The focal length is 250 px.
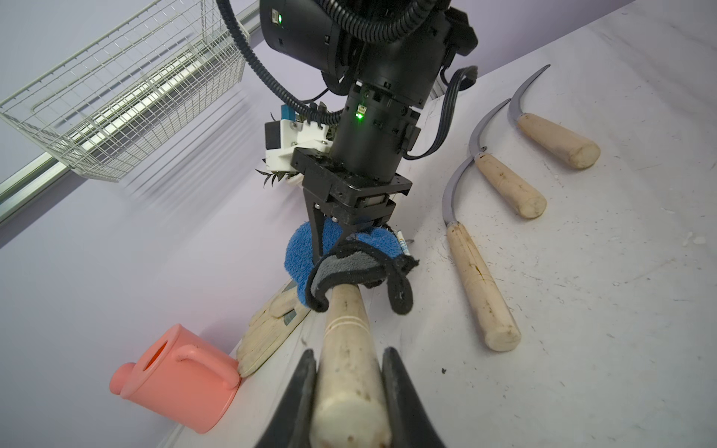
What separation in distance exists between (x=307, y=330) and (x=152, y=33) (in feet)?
1.74

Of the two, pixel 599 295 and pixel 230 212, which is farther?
pixel 230 212

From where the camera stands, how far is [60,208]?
0.39 m

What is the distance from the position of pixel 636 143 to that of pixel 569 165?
0.05m

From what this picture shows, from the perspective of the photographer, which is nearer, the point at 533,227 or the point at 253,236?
the point at 533,227

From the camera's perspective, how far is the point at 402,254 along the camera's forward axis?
19.7cm

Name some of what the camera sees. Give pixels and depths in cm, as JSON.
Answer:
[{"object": "blue plush rag", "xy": [298, 252], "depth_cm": 25.1}]

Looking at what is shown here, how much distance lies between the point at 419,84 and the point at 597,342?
0.18m

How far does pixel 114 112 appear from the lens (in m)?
0.39

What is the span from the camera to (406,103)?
0.17 m

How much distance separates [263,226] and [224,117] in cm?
21.3

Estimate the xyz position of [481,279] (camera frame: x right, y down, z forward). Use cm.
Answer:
(10.5, 4.5, 20.4)

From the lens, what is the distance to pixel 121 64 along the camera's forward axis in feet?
1.34

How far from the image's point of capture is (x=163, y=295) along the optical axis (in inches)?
17.82

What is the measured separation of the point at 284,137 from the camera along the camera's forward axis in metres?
0.24

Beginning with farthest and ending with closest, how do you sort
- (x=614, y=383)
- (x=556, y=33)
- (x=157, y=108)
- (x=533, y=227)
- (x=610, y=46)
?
(x=556, y=33), (x=157, y=108), (x=610, y=46), (x=533, y=227), (x=614, y=383)

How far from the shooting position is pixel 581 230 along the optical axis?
0.658ft

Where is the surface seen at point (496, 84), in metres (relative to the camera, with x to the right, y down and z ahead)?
(0.284, -0.252, 0.499)
